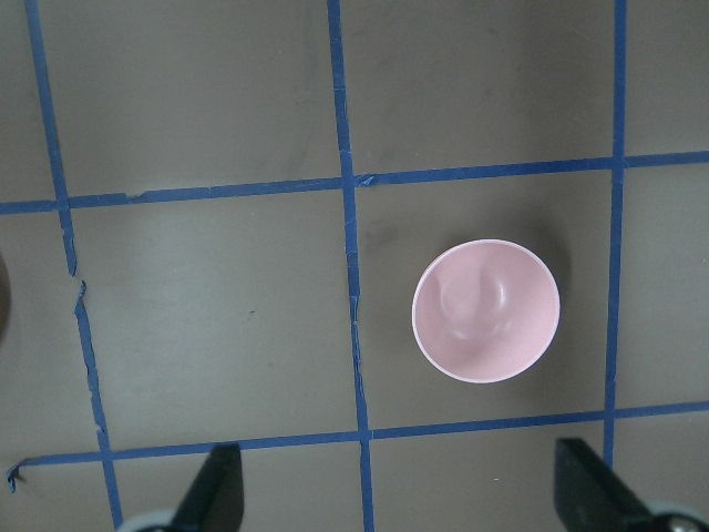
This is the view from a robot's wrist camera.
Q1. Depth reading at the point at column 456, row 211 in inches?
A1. 17.8 inches

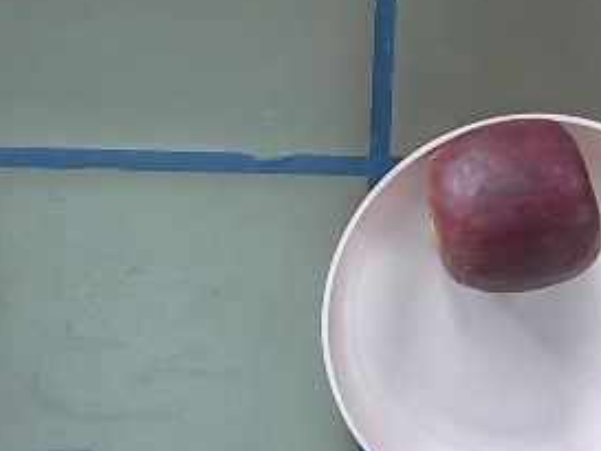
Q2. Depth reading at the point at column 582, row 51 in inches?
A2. 19.3 inches

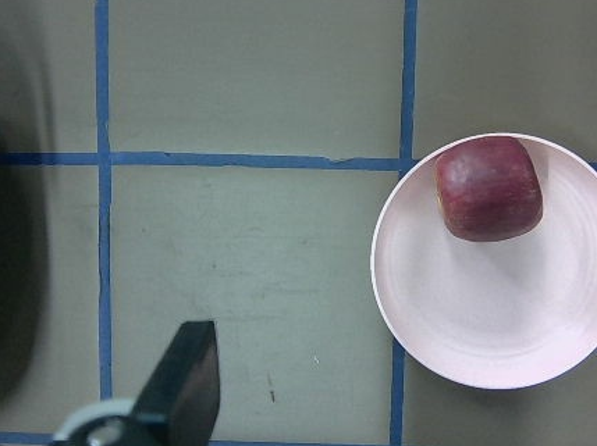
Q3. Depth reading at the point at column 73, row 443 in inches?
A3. 4.1 inches

